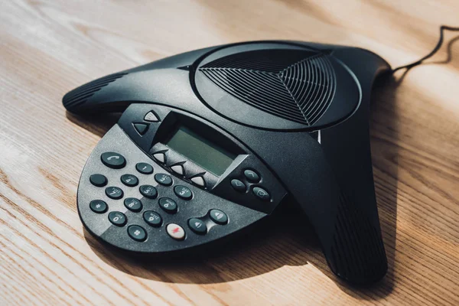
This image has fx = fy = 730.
I'm wondering whether the keypad panel at (148, 203) is less wide than 3.2 inches. Return a boolean.
False
I want to know how far the keypad at (159, 200) is from the camera. In inches, please. Reply in plain English.
From the lens, the keypad at (159, 200) is about 24.5 inches away.
Tell me the distance from the camera to the keypad panel at (148, 203). In inches, please. Reply in plain English.
The depth of the keypad panel at (148, 203) is 24.4 inches.
how far away is the speaker grille at (278, 81) from the camera in this shot
In inches, please. Reply in plain English.
Measured from the camera, the speaker grille at (278, 81) is 27.8 inches away.
